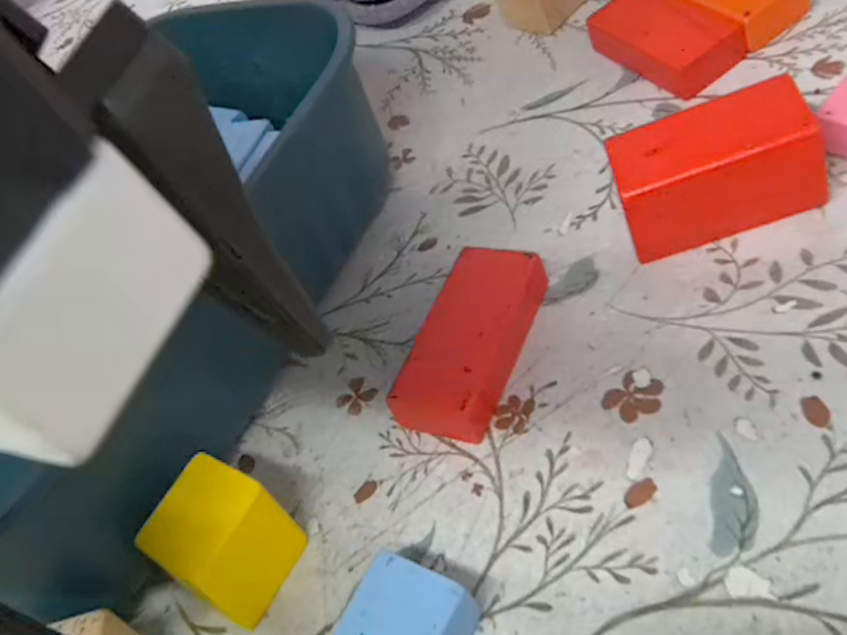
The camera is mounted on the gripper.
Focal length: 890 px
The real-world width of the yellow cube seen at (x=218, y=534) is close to 4.1 cm.
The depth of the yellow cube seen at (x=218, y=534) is 24.1 cm.
